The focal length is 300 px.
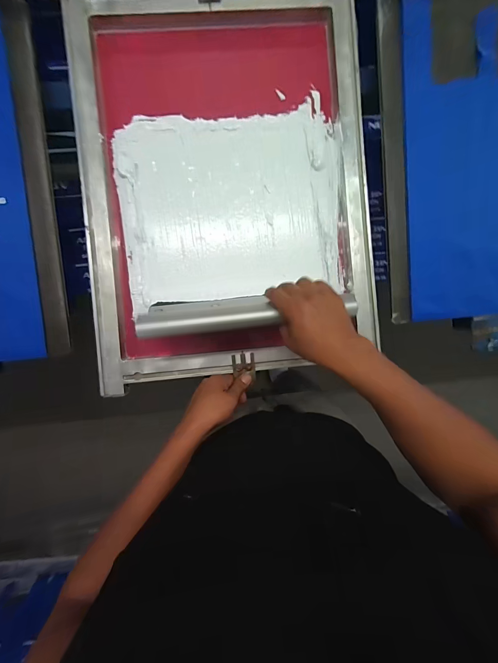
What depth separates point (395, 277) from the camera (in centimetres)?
57.6

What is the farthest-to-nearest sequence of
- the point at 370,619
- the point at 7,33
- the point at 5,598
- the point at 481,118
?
the point at 5,598, the point at 481,118, the point at 7,33, the point at 370,619

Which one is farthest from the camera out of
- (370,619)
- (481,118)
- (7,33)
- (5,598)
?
(5,598)

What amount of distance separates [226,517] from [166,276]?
1.232 ft

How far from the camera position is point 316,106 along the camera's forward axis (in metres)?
0.534

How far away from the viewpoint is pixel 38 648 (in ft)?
0.905

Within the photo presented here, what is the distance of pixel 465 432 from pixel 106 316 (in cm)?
51.2

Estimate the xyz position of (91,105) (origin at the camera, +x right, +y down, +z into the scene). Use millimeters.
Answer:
(-259, -371, 485)

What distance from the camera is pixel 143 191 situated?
51.0 centimetres

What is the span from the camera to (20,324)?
586 mm

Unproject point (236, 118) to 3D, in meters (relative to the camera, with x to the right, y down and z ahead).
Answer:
(-0.022, -0.375, 0.527)

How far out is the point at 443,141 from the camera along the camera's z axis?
60.8 cm

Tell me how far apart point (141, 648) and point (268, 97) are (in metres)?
0.747

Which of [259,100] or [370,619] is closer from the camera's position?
[370,619]

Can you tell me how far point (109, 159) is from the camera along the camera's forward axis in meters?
0.501

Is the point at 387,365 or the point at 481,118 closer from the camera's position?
the point at 387,365

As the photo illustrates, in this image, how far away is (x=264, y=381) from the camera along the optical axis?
77.3 centimetres

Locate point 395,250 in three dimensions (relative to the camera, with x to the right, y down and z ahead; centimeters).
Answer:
(27.2, -15.0, 56.3)

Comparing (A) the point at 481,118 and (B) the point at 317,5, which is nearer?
(B) the point at 317,5

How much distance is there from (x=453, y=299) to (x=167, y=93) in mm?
687

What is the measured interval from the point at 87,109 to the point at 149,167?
0.417 ft

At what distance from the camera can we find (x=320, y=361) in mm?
359

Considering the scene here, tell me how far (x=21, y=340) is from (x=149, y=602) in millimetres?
539
